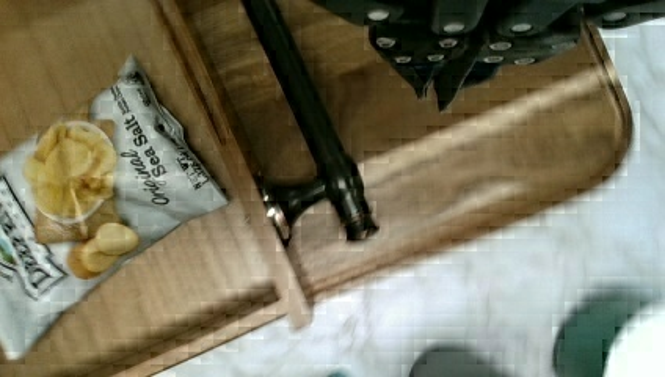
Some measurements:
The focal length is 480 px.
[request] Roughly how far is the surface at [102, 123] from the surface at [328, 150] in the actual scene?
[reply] 152 millimetres
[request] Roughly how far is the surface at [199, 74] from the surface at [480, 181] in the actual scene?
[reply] 229 millimetres
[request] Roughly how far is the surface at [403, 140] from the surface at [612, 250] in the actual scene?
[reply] 192 millimetres
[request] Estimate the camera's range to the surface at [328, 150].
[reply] 319 millimetres
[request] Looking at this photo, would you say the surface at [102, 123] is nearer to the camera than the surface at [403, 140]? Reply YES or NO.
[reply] YES
